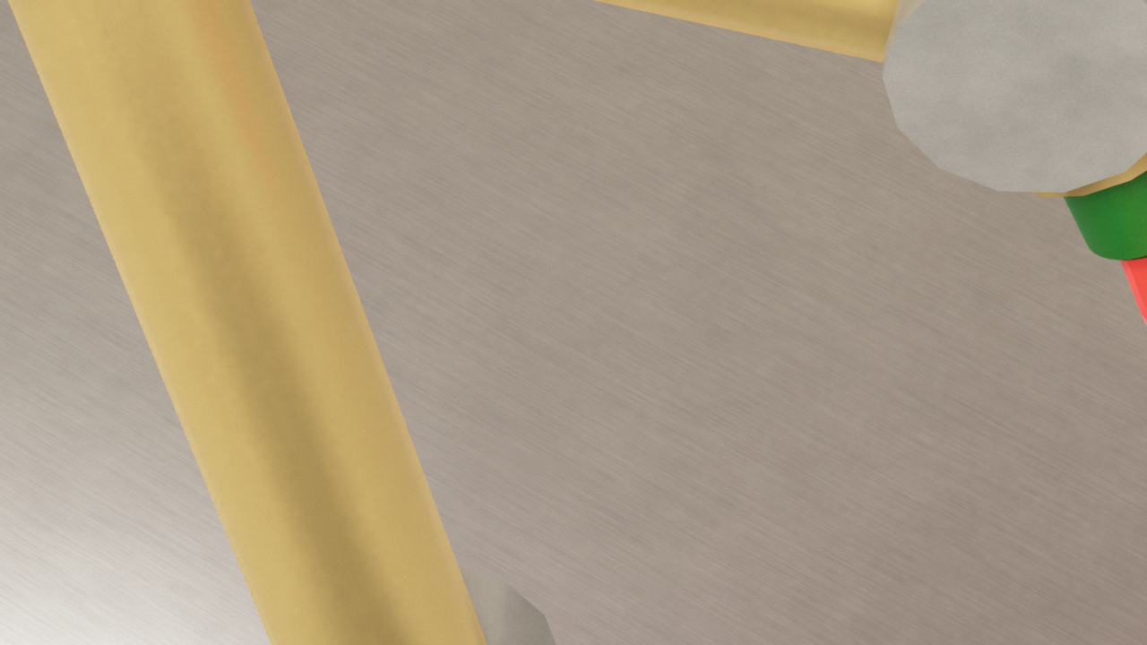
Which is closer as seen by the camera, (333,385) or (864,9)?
(864,9)

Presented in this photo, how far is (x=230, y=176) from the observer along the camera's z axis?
6.083ft

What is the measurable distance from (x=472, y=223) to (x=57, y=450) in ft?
0.827

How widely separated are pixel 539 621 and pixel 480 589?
0.106 ft

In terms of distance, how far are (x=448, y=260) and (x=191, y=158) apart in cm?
64.4

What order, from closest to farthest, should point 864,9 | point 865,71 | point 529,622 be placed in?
point 864,9, point 529,622, point 865,71

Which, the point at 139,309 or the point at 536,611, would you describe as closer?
the point at 139,309

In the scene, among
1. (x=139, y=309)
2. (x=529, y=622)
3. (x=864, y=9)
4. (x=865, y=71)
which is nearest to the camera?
(x=864, y=9)

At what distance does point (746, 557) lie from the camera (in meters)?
2.317

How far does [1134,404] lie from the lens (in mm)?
2385

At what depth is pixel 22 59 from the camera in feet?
8.568

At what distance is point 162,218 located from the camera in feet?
6.103

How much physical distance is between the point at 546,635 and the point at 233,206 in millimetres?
338

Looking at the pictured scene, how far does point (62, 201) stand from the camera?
2.525m

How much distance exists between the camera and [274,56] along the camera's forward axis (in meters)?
2.605

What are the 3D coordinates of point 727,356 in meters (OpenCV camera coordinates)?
(0.075, 0.016, 2.421)

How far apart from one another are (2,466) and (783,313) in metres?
0.388

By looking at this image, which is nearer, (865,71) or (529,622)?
(529,622)

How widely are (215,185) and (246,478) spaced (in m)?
0.148

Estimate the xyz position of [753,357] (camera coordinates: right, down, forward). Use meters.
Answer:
(0.087, 0.017, 2.419)

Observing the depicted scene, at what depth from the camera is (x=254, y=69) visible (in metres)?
1.849

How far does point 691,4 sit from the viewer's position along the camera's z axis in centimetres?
179.1

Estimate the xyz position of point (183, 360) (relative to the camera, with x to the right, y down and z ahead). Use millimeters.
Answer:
(-150, 15, 1915)
